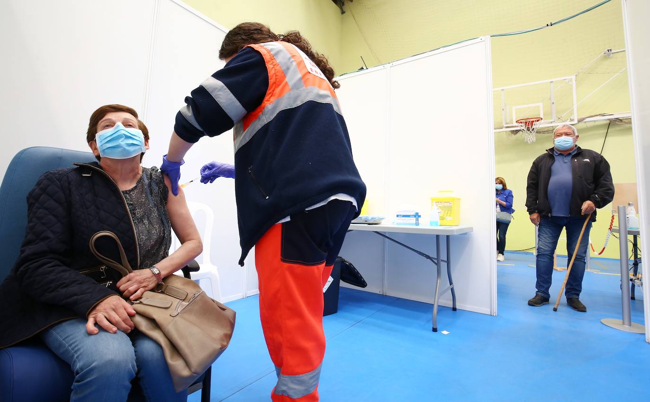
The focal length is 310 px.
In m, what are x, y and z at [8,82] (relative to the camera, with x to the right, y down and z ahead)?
(-1.51, -0.56, 1.49)

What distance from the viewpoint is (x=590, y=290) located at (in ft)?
10.6

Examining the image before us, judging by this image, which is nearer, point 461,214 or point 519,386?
point 519,386

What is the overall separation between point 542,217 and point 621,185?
1597 millimetres

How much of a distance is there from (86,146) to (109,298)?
1385mm

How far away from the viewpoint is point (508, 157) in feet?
20.7

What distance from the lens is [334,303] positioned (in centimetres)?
246

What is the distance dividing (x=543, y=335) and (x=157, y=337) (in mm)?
2319

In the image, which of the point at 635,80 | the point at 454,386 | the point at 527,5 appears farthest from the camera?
the point at 527,5

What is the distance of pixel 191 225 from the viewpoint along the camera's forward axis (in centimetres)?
117

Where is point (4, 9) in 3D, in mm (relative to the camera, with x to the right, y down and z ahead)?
(-1522, -911, 1483)

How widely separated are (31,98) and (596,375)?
10.2 feet

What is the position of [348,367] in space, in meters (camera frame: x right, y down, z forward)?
(0.12, 0.85, 1.59)

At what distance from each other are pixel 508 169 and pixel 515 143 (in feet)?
1.70

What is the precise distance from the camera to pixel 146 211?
3.46 ft

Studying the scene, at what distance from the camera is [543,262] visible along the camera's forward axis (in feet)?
9.05

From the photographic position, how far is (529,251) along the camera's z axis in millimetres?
6148

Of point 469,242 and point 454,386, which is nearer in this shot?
point 454,386

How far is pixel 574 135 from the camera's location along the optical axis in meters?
2.75

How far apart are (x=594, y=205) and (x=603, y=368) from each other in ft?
4.76

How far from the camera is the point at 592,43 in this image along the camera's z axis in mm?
5367

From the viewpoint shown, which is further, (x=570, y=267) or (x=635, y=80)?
(x=570, y=267)

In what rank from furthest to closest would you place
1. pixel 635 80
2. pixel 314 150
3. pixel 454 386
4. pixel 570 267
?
pixel 570 267 → pixel 635 80 → pixel 454 386 → pixel 314 150
